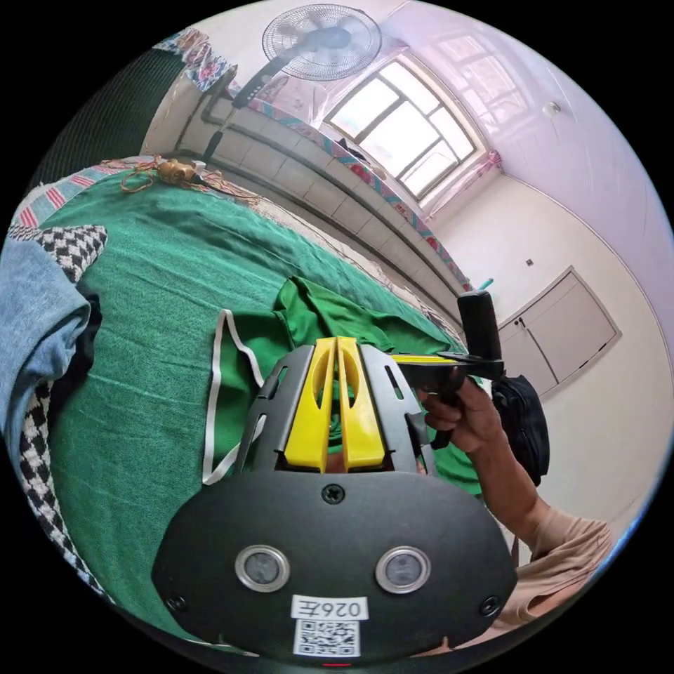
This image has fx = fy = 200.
Of the point at (499, 248) and the point at (314, 243), the one in front from the camera's view is the point at (314, 243).
Depth comparison of the point at (328, 287) and the point at (375, 233): the farther is the point at (375, 233).
Measured from the camera, the point at (445, 216) is 289.0 centimetres away.
As for the point at (474, 490) and the point at (314, 481), the farther away is the point at (474, 490).
